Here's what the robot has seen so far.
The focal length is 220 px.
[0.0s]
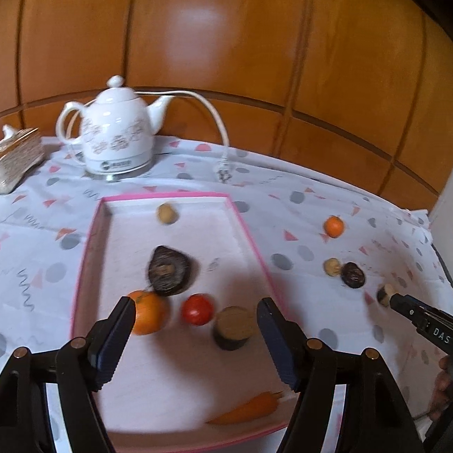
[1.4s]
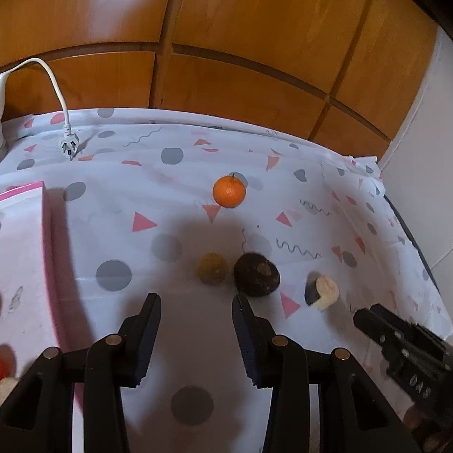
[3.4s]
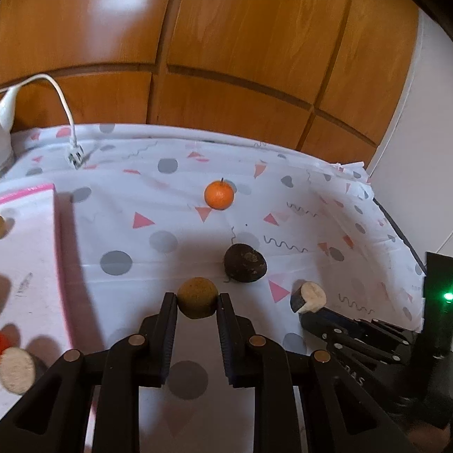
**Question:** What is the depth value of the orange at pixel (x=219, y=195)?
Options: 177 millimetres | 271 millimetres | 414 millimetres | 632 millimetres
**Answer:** 271 millimetres

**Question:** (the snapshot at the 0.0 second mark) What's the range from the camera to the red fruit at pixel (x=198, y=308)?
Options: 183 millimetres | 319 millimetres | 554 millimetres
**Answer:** 183 millimetres

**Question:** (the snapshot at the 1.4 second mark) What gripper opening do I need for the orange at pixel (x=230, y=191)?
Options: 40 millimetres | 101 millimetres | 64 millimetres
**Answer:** 40 millimetres

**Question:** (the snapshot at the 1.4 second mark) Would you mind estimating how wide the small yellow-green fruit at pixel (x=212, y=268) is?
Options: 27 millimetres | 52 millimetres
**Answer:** 27 millimetres

